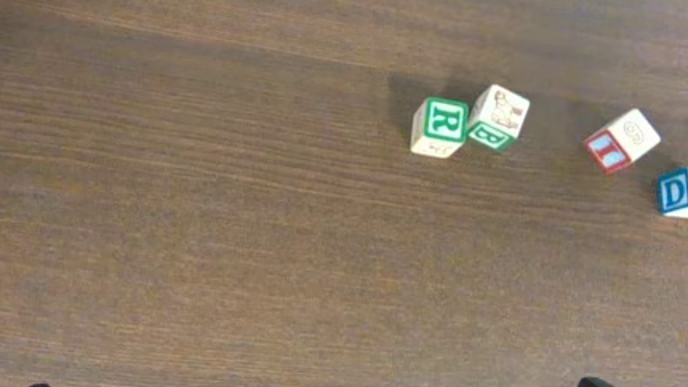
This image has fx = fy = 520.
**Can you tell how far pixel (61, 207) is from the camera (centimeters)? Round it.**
~34 cm

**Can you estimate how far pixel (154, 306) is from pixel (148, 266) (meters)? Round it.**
~0.03 m

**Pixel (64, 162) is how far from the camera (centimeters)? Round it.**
~35 cm

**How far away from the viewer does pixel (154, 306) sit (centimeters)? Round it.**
~33 cm

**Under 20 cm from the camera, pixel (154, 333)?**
no

